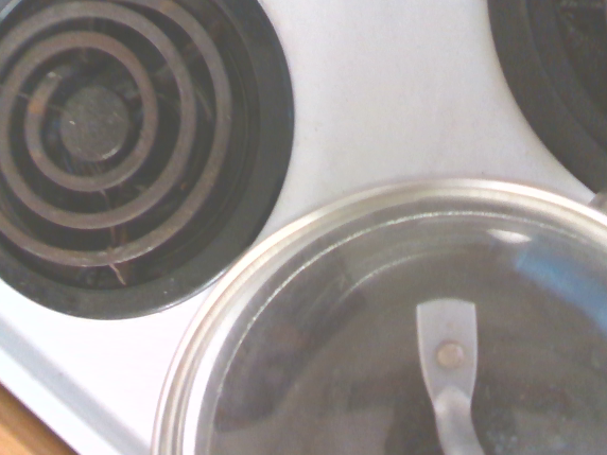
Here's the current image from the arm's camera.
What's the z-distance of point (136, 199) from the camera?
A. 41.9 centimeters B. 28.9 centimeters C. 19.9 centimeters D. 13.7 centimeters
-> B
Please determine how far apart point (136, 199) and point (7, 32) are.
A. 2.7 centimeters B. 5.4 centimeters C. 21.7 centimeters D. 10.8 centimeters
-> D
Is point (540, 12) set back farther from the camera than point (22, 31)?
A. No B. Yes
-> A
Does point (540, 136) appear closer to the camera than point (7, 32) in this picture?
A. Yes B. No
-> A
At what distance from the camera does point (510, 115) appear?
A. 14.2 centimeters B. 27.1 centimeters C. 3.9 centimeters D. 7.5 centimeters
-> B
